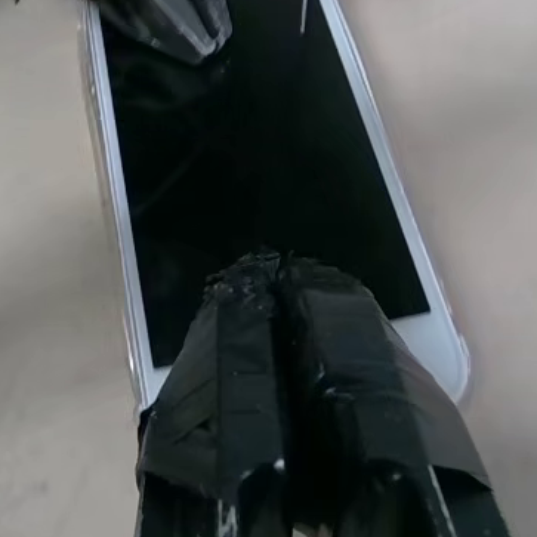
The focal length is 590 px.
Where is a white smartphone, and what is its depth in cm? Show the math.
Position in the image: (253, 150)
Edge pixels: (104, 195), (390, 150)
Size in pixels = sqrt((390 - 104)^2 + (195 - 150)^2) = 290 px
Actual size ≈ 6.0 cm
Depth = focal length * actual size / size in pixels = 590 * 6.0 / 290 = 12.2 cm
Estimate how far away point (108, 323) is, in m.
0.113
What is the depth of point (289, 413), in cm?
6.4
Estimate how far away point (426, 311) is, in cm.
10.9
